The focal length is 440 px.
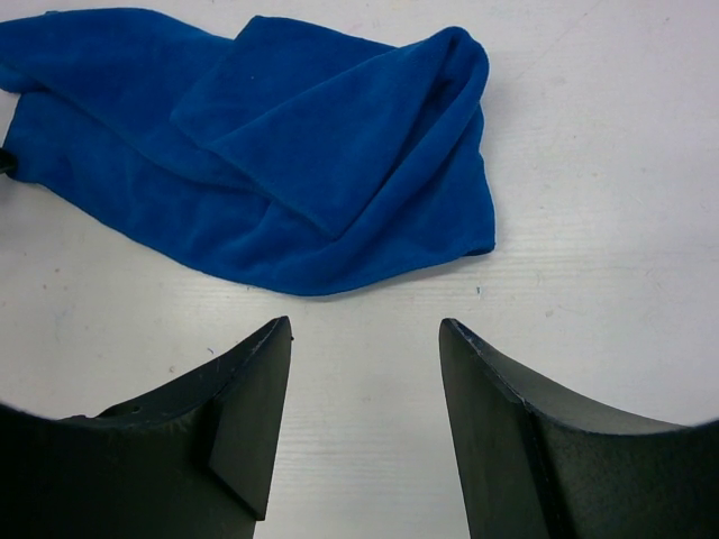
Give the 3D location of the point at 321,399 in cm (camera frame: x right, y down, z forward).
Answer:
(-2.9, 7.7, 27.7)

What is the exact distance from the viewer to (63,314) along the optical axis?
1.047 ft

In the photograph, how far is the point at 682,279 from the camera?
251 mm

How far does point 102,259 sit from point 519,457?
0.333 meters

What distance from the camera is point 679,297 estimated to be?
0.250 meters

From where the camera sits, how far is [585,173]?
10.59 inches

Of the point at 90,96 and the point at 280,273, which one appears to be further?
the point at 90,96

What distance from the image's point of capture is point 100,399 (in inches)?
11.97

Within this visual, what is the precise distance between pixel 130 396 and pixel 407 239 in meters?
0.216

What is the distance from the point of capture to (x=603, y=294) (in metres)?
0.257

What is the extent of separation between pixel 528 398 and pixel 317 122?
0.722 ft

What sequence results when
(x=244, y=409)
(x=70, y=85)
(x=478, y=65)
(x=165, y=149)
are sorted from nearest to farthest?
(x=244, y=409), (x=478, y=65), (x=165, y=149), (x=70, y=85)

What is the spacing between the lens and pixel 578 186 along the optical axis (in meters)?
0.269

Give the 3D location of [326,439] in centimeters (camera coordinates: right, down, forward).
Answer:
(-2.6, 10.1, 27.3)

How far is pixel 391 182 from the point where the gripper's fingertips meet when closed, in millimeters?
129

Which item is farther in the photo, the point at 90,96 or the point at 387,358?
the point at 90,96

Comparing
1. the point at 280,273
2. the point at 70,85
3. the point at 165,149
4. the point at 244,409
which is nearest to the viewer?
the point at 244,409

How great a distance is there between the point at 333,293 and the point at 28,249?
246mm

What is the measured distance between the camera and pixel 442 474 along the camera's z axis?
0.258m

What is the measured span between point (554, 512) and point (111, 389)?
1.044ft

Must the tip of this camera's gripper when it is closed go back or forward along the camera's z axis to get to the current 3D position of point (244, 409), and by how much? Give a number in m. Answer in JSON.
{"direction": "back", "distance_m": 0.055}

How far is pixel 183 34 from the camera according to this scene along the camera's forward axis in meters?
0.318

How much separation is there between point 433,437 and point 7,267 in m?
0.339

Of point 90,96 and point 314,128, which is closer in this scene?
point 314,128

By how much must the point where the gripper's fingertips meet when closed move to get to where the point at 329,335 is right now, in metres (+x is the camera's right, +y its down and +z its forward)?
(-0.023, 0.019, 0.133)

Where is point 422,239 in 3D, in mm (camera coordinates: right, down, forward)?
(33, -22, 270)

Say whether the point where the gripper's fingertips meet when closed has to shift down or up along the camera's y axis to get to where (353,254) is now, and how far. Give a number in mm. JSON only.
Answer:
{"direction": "up", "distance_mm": 31}
